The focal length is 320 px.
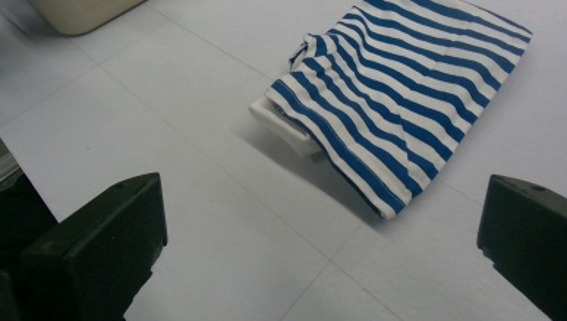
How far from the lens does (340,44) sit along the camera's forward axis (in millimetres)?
260

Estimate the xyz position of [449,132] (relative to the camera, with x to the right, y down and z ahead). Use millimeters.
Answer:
(113, -19, 214)

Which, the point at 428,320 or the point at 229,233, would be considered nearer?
the point at 428,320

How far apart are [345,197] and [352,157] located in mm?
32

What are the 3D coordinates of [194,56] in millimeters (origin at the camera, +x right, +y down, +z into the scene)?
(-89, -104, 320)

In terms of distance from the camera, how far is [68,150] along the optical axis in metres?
0.271

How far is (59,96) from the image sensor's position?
12.20 inches

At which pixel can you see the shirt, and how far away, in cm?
(406, 98), 23.8 cm

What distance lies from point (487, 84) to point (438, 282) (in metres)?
0.147

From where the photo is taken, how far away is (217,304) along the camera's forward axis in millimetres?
190

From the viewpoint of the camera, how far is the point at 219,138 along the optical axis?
259 millimetres

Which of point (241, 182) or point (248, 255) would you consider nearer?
point (248, 255)

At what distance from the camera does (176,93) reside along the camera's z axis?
294 millimetres

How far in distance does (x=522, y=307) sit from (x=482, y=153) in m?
0.102

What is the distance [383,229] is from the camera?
0.666 ft

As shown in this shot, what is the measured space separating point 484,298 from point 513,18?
26.9cm

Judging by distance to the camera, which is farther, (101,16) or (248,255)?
(101,16)

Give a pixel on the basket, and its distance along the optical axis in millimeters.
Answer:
(84, 3), 337 millimeters

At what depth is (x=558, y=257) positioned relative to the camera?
0.067 metres
